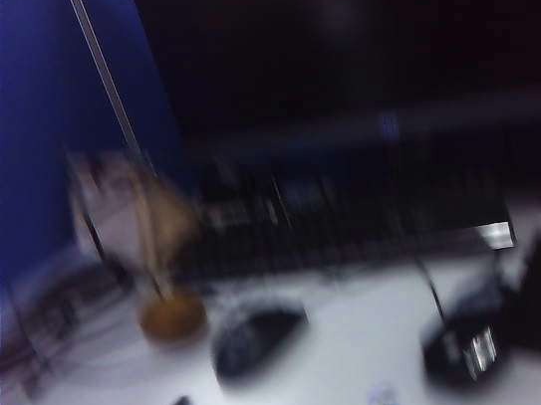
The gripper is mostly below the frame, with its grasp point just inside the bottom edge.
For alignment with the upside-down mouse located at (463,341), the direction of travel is right.
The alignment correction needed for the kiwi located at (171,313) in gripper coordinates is 15.8 centimetres left and 24.6 centimetres down.
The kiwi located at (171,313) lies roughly 41.4 centimetres from the fingertips.
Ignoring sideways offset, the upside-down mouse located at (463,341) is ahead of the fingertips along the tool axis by 19.0 centimetres.
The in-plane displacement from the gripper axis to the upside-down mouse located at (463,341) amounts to 11.1 centimetres right and 17.5 centimetres down.
